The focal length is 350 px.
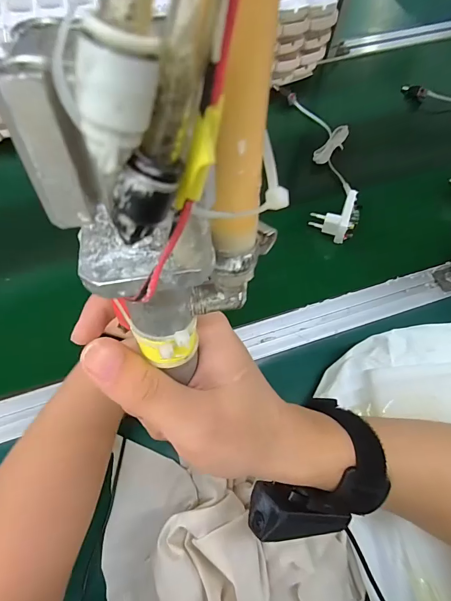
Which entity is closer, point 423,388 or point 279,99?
point 423,388

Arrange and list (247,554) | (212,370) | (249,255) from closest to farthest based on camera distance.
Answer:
1. (249,255)
2. (212,370)
3. (247,554)

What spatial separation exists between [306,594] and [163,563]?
4.39 inches

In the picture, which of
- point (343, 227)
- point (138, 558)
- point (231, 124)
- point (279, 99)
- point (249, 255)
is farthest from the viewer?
point (279, 99)

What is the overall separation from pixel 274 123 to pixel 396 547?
1.890 ft

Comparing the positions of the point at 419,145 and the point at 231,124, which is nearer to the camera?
the point at 231,124

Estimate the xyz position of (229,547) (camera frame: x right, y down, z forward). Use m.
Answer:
(0.002, 0.179, 0.251)

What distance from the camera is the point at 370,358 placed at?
340mm

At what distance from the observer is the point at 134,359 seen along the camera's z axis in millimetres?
144

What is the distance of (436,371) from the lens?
0.33 metres

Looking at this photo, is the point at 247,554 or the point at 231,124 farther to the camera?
the point at 247,554

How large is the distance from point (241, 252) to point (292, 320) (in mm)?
291

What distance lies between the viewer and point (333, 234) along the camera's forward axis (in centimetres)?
44.7

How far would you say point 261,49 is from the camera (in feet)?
0.25

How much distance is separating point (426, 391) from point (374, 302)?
0.404 ft

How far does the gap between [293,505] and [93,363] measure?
0.534ft

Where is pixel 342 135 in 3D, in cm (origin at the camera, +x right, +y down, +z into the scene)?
(16.9, -23.9, 51.6)

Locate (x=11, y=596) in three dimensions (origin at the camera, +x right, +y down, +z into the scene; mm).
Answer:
(-121, 167, 194)

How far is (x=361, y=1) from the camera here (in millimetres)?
849

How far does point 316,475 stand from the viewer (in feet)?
0.62

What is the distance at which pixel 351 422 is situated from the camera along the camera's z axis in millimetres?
224

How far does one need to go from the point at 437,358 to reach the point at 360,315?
10.0 cm

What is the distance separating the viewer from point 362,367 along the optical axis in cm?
33.8
